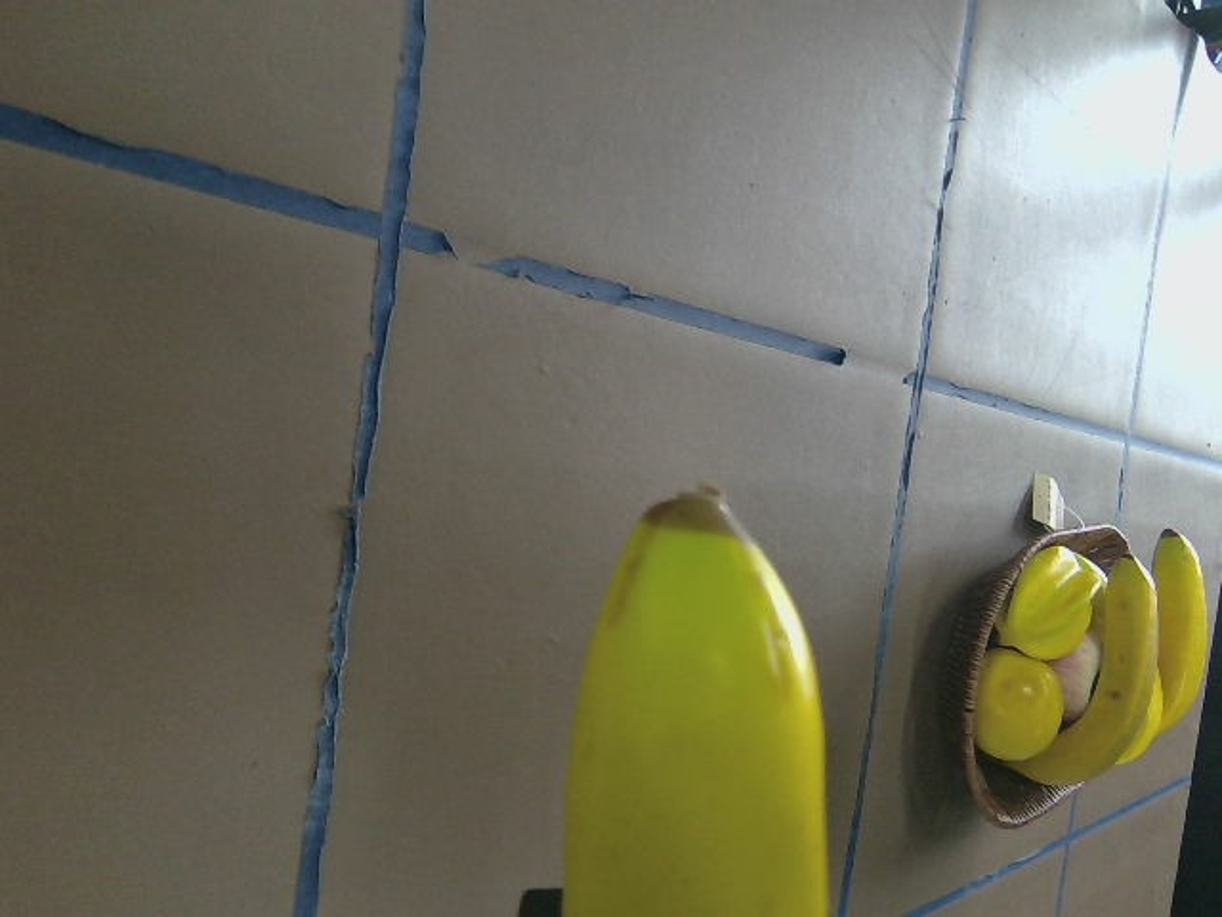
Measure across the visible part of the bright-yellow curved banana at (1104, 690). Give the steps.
Physical size: about 16.0 cm
Edges: (1054, 785), (1154, 598)
Apparent size = sqrt((1154 - 1054)^2 + (785 - 598)^2) = 212 px
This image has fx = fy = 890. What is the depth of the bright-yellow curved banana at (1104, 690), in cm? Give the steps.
Distance from the camera = focal length * physical size / apparent size = 890 * 16.0 / 212 = 67.2 cm
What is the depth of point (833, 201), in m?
0.521
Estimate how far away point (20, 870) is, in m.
0.280
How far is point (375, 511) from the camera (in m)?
0.349
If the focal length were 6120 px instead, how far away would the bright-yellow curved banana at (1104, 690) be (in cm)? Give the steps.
Distance from the camera = focal length * physical size / apparent size = 6120 * 16.0 / 212 = 461.9 cm
